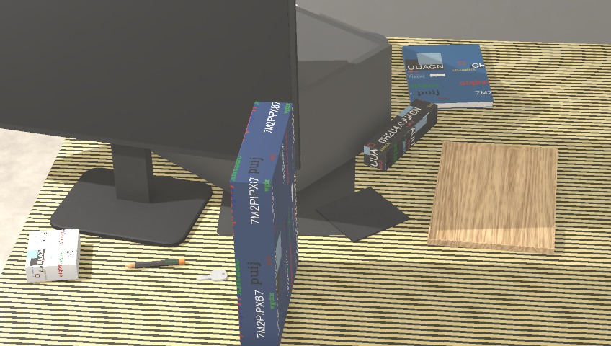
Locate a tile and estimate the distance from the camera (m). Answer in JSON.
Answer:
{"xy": [362, 214], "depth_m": 2.212}

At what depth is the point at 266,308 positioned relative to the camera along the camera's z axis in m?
1.92

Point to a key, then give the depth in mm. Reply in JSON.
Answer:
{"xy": [215, 276], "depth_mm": 2090}

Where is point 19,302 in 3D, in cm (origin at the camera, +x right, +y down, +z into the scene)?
(-40.9, 18.5, 205.6)

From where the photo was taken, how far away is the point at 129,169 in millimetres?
2211

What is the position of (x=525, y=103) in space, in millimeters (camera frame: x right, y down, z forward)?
(380, -120, 2483)

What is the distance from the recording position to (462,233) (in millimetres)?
2164

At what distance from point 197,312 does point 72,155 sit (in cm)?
47.9

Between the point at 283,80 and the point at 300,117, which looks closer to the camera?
the point at 283,80

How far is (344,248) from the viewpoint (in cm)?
214.5

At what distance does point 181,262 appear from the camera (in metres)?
2.12

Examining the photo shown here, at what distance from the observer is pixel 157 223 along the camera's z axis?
7.193 feet

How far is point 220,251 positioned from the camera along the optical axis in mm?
2147

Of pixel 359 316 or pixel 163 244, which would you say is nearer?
pixel 359 316

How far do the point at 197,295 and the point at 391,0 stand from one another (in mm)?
884

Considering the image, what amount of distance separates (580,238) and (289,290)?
1.495 ft

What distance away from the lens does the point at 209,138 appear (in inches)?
83.60

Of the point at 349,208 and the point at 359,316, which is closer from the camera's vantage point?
the point at 359,316

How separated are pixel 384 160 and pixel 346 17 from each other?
1.716 ft
